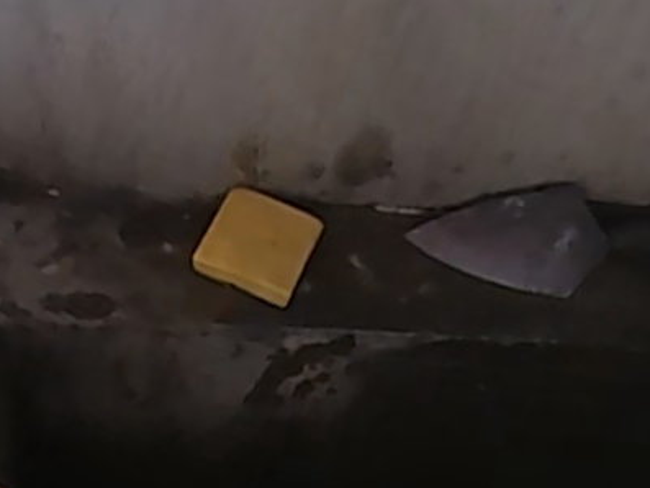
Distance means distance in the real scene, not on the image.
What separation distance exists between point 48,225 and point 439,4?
1.093 ft

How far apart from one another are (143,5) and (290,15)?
0.306 ft

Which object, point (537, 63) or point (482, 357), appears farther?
point (482, 357)

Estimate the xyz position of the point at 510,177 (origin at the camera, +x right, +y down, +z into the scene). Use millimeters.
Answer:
(139, -50, 797)

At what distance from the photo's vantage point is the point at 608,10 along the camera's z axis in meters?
0.66

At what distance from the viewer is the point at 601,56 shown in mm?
690

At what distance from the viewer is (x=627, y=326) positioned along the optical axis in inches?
30.09

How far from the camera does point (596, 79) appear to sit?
707 millimetres

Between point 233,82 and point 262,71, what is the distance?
0.02m

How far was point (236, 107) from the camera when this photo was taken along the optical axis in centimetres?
72.1

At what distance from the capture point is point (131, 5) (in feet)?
2.11

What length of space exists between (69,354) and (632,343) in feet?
1.34

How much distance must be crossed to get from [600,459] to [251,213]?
398 millimetres

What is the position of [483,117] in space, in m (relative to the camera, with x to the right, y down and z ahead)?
(0.112, -0.089, 0.747)

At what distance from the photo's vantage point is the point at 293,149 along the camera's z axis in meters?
0.76

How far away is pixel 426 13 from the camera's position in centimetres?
67.1

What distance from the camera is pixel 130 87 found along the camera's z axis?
70.2 cm

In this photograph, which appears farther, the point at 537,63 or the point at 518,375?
the point at 518,375

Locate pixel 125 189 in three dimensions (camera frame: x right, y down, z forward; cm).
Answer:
(-15.2, -4.2, 78.5)

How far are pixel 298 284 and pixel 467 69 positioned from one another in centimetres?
19.6
